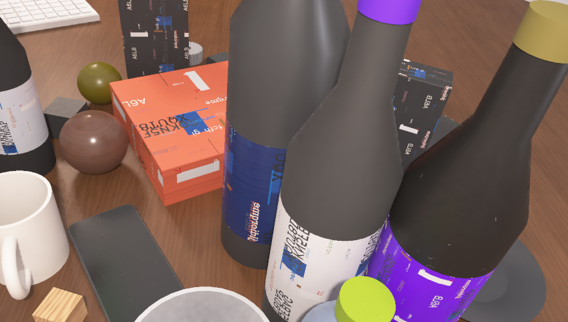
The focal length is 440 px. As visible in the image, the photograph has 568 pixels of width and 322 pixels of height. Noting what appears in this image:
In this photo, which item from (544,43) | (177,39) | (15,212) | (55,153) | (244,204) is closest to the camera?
(544,43)

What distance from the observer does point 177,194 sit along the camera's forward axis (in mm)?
479

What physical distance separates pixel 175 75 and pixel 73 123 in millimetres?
161

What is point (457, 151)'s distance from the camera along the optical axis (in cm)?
24.4

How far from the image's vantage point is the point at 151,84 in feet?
1.84

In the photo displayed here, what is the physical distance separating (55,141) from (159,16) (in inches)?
8.47

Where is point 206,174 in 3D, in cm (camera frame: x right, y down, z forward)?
(-8.5, 1.4, 48.4)

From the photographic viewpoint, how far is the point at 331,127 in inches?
9.81

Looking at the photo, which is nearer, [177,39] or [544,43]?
[544,43]

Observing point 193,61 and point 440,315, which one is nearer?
point 440,315

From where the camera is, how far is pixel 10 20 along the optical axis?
2.352ft

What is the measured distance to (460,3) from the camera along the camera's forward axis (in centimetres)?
109.5

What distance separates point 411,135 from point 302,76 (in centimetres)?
19.6

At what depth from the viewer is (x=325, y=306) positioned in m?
0.27

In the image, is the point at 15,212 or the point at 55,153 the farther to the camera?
the point at 55,153

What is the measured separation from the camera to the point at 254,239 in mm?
406

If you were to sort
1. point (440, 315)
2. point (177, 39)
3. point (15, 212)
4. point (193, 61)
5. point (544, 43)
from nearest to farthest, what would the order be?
point (544, 43) < point (440, 315) < point (15, 212) < point (177, 39) < point (193, 61)

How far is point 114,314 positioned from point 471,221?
29.5cm

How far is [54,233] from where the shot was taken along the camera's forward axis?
0.39 meters

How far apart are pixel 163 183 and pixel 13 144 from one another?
0.511 ft

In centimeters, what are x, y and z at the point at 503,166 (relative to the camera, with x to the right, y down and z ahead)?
(11.6, 0.3, 23.3)

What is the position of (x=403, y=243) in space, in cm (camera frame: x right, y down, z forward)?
(7.6, 5.2, 27.9)

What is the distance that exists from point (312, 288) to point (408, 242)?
0.08m
